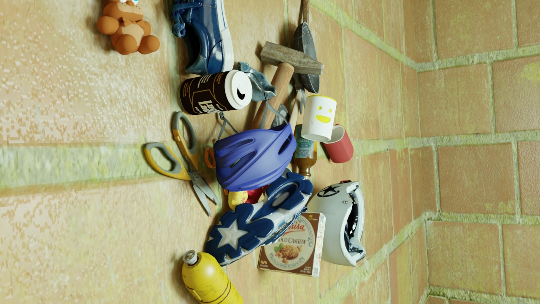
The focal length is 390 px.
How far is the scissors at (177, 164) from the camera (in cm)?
74.7
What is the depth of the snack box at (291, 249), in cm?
93.2
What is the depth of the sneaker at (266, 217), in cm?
83.8
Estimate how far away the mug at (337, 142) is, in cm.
129.0
